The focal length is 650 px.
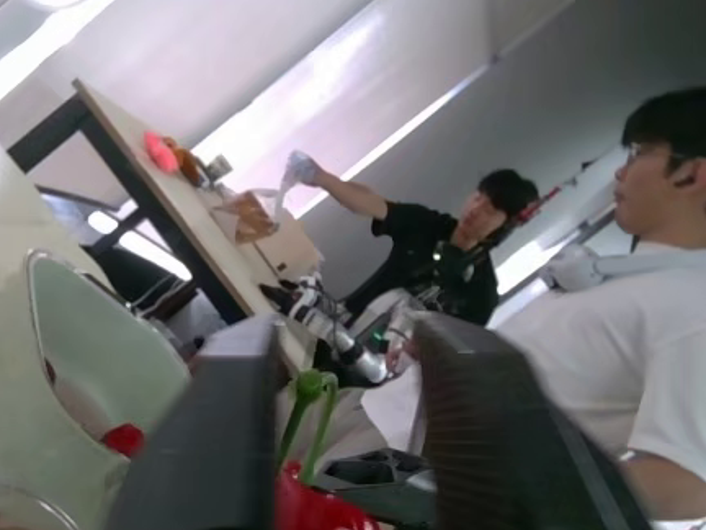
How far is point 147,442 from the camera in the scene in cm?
6.7

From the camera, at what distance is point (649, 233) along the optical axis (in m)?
1.006

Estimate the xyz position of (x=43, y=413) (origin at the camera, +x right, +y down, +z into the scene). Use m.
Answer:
(-0.135, 0.065, 0.267)

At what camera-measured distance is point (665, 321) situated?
928 mm

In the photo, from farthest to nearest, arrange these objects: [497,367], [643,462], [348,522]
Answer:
[643,462], [348,522], [497,367]

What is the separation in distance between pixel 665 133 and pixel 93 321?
2.919 feet

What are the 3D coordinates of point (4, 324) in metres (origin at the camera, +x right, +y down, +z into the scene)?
(-0.171, 0.029, 0.298)

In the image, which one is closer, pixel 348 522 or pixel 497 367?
pixel 497 367

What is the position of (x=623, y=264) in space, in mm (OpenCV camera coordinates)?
(401, 0, 997)

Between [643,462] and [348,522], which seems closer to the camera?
[348,522]

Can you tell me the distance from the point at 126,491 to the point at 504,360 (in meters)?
0.046

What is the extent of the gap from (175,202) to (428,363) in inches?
50.80

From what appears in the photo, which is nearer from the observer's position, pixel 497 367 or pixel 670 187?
pixel 497 367

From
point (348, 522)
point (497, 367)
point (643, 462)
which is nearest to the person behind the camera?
point (497, 367)

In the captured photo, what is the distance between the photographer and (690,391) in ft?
2.885

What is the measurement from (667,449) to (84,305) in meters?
0.759

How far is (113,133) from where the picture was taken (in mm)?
1266

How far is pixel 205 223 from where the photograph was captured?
4.850 ft

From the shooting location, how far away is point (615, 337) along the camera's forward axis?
3.102ft

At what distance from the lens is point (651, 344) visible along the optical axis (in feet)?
3.036

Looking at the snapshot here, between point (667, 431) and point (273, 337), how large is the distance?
0.901m

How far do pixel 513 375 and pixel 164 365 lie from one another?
38.5 cm

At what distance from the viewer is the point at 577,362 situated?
954 millimetres
